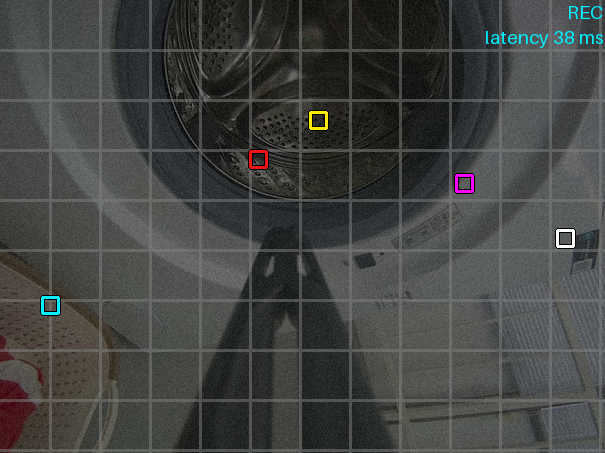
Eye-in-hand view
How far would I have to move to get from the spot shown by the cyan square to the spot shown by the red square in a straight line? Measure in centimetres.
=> 46.1
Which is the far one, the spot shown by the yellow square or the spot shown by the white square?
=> spot shown by the yellow square
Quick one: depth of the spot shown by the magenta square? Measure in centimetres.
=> 32.0
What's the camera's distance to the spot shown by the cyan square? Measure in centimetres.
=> 35.8
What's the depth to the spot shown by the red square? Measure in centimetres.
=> 69.0
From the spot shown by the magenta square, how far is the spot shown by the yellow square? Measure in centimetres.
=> 42.9
